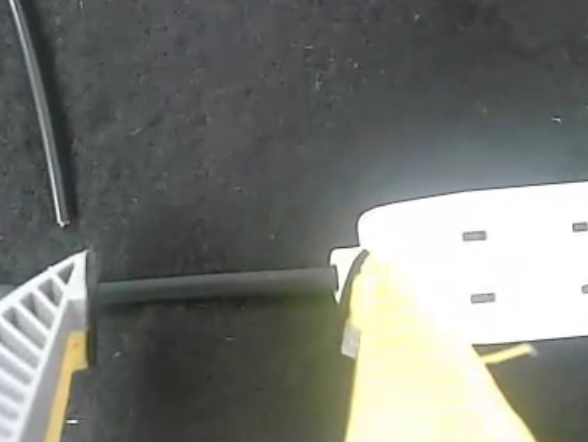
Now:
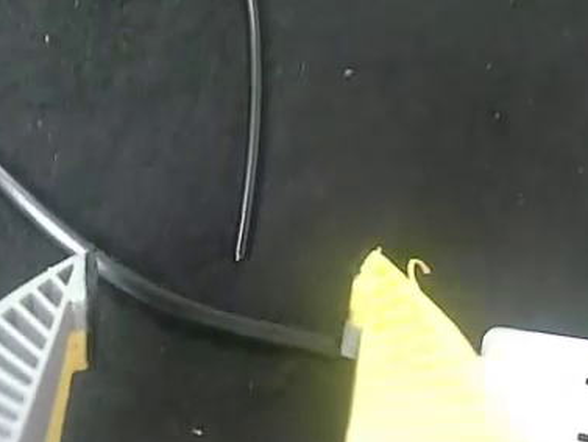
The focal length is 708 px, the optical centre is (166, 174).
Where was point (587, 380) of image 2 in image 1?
[465, 235]
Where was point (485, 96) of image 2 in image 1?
out of view
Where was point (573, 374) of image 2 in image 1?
[452, 231]
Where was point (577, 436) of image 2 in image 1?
[472, 298]
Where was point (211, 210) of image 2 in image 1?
[21, 184]
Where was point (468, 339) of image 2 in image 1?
[342, 234]
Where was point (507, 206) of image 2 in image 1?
[345, 81]
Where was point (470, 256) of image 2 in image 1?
[319, 146]
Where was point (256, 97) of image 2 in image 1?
[33, 50]
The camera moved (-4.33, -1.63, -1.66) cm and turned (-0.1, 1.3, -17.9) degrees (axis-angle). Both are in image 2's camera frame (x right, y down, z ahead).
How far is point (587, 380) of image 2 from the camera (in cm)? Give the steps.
In image 1: (465, 235)
Lens distortion: small
Corrected for the turn = (465, 235) rotated by (0.1, -1.3, 17.9) degrees = (414, 319)
Disparity in x = 414 - 587 = -173 px
Pixels from centre = 414 - 166 = 248 px
Depth = (focal length * move right - pixels from centre * move ahead) / disparity = (708 * (-4.33) - 248 * (-1.66)) / (-173) = (-3065.64 - (-411.68)) / (-173) = -2653.96 / (-173) = 15.3 cm
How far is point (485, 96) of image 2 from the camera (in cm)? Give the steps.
In image 1: out of view, so can't triangulate
Depth ~ 17.9 cm
